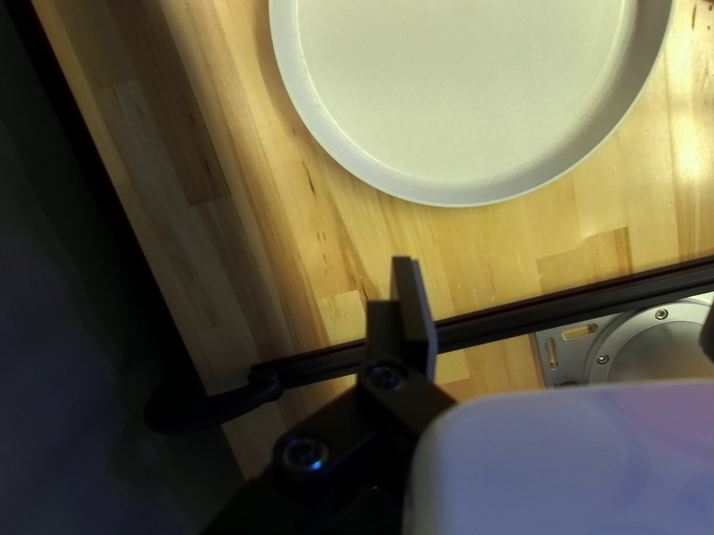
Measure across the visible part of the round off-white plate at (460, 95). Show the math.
Actual size ≈ 22.3 cm
Opposite edges: (293, 103), (632, 103)
Size in the image = 632 - 293 = 339 px
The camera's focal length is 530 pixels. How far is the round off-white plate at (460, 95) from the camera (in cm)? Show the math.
Distance = focal length × actual size / size in the image = 530 × 22.3 / 339 = 34.9 cm
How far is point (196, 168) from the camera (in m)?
0.389
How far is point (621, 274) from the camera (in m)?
0.408
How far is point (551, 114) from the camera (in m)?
0.363
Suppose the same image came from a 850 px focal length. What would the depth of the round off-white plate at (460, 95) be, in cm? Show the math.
Distance = focal length × actual size / size in the image = 850 × 22.3 / 339 = 55.9 cm
